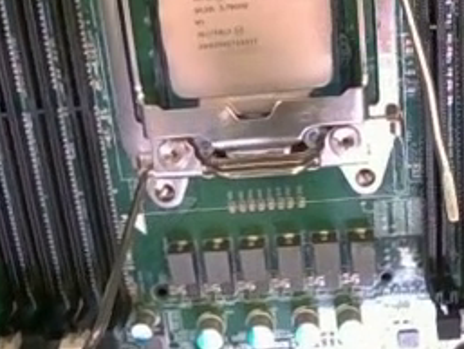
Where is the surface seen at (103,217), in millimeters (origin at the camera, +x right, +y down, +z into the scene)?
(-36, 12, 204)

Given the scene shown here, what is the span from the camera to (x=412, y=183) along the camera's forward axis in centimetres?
19.7

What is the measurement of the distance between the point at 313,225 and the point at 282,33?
0.057 meters

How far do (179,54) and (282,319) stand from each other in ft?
0.283

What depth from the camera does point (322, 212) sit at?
20.3cm

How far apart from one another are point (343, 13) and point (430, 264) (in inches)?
2.97

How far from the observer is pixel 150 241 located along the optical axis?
0.210m

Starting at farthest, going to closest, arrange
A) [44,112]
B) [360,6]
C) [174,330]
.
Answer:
[174,330]
[44,112]
[360,6]

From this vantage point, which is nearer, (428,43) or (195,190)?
(428,43)

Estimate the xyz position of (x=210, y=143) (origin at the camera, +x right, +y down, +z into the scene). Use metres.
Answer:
(-0.006, -0.009, 0.195)

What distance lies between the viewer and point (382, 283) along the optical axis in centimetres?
20.9

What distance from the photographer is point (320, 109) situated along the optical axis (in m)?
0.184

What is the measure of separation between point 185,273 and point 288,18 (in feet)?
0.256

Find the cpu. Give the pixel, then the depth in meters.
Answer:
[242,18], 0.177 meters

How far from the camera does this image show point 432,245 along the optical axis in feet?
0.653

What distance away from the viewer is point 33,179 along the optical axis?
8.07 inches

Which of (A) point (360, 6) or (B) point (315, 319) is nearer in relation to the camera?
(A) point (360, 6)

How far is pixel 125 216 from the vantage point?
0.208 meters
